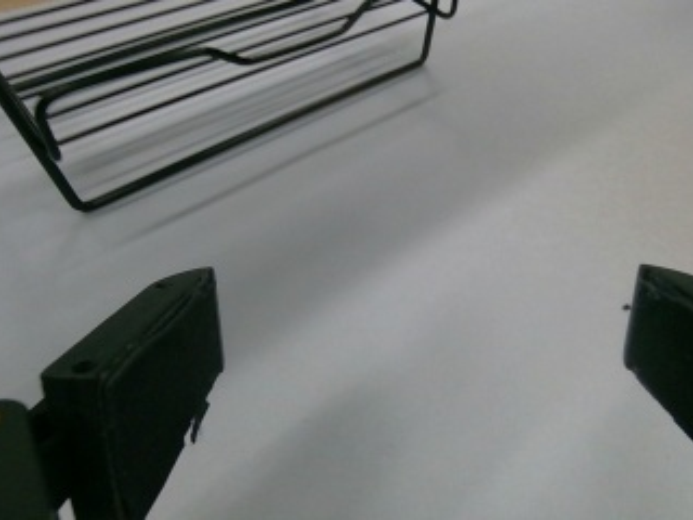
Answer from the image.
> how far away is the spot at pixel x=239, y=196 from the camera in this shot
(A) 5 inches
(B) 8 inches
(B) 8 inches
> Tell me the distance from the camera to the spot at pixel x=596, y=367.
(A) 2 inches
(B) 1 inch
(C) 6 inches
(D) 3 inches
(C) 6 inches
> depth of the spot at pixel x=607, y=339
(A) 14 inches
(B) 4 inches
(C) 10 inches
(D) 6 inches
(D) 6 inches
> Could you check which is nearer to the camera, the spot at pixel x=561, y=499 or the spot at pixel x=540, y=313?
(A) the spot at pixel x=540, y=313
(B) the spot at pixel x=561, y=499
(B) the spot at pixel x=561, y=499
> Would you say the spot at pixel x=492, y=360 or the spot at pixel x=423, y=263 is farther from the camera?
(A) the spot at pixel x=423, y=263
(B) the spot at pixel x=492, y=360
(A) the spot at pixel x=423, y=263
